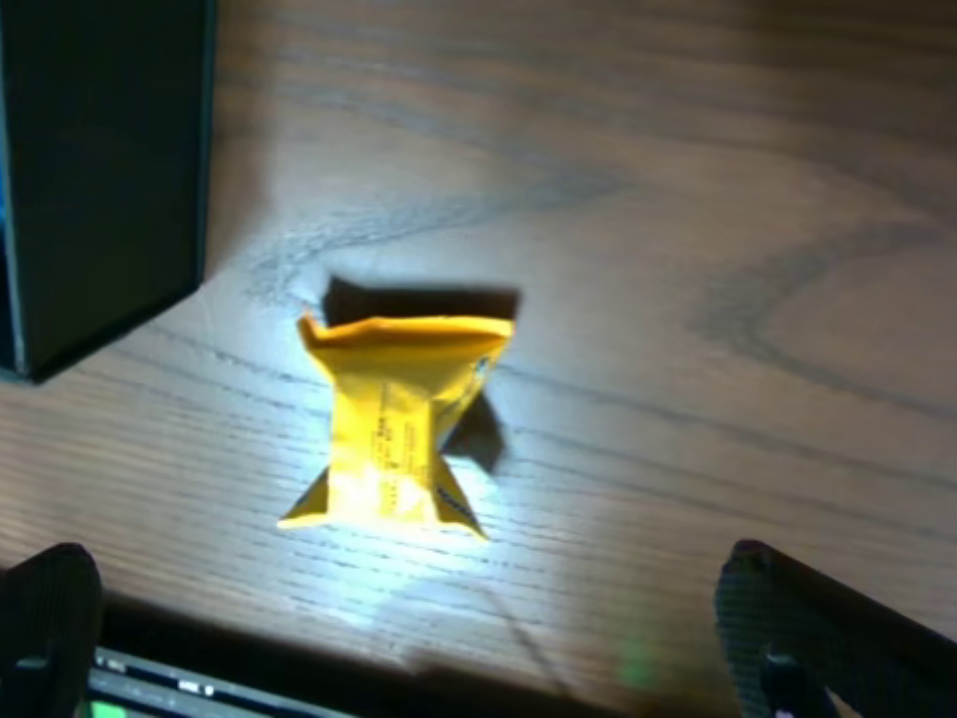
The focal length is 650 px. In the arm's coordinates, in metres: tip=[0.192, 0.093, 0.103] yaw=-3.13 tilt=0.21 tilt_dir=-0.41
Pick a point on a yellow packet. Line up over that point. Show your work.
Yellow packet: pixel (407, 367)
Where the gripper would land: (464, 364)
Gap right in the picture: about -0.016 m
Gap up in the picture: about -0.001 m
Picture right, in the arm's axes = (cos(yaw), sin(yaw)) = (cos(-3.13), sin(-3.13)) = (-1.000, -0.012)
Picture up, in the arm's axes = (-sin(yaw), cos(yaw)) = (0.012, -1.000)
Move = gap right * picture right + gap up * picture up = -0.016 * (-1.000, -0.012) + (-0.001) * (0.012, -1.000) = (0.016, 0.001) m
New position = tip + move = (0.192, 0.093) + (0.016, 0.001) = (0.208, 0.094) m
Length of the move = sqrt(0.016^2 + 0.001^2) = 0.016 m
Already lined up (within 0.02 m)? 0.016 < 0.02, so yes
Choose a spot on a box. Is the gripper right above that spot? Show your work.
Box: pixel (100, 62)
Where the gripper would land: (464, 364)
Gap right in the picture: about -0.080 m
Gap up in the picture: about 0.078 m
Picture right, in the arm's axes = (cos(yaw), sin(yaw)) = (cos(-3.13), sin(-3.13)) = (-1.000, -0.012)
Picture up, in the arm's axes = (-sin(yaw), cos(yaw)) = (0.012, -1.000)
Move = gap right * picture right + gap up * picture up = -0.080 * (-1.000, -0.012) + 0.078 * (0.012, -1.000) = (0.081, -0.077) m
New position = tip + move = (0.192, 0.093) + (0.081, -0.077) = (0.273, 0.016) m
Length of the move = sqrt(0.081^2 + (-0.077)^2) = 0.112 m
Lined up (within 0.02 m)? 0.112 >= 0.02, so no
